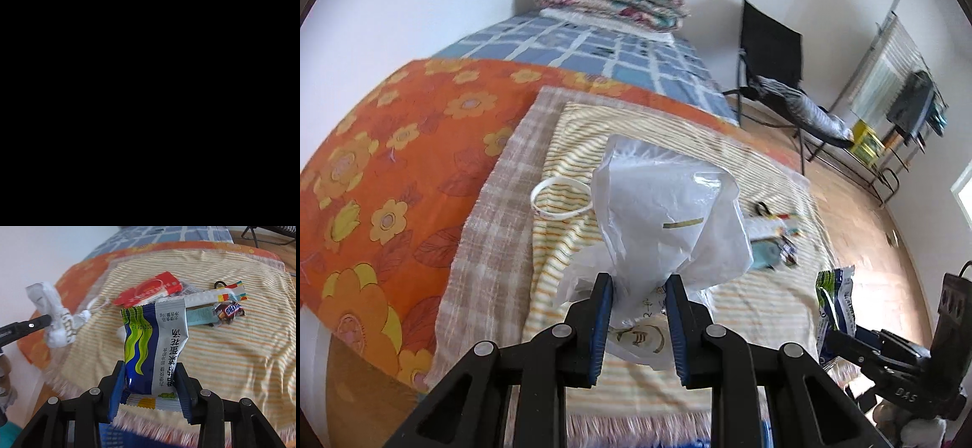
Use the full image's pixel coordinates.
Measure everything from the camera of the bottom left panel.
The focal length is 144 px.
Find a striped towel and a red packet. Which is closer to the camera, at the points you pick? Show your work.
Striped towel: pixel (229, 351), depth ≈ 21.2 cm
Red packet: pixel (149, 289), depth ≈ 32.1 cm
Comparison: 21.2 < 32.1
Closer to the camera: striped towel
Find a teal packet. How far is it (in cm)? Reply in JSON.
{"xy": [200, 315], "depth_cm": 26.0}
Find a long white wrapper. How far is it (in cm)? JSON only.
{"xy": [214, 296], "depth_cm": 25.8}
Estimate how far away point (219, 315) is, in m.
0.23
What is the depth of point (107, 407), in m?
0.07
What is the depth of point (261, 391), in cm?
15.5
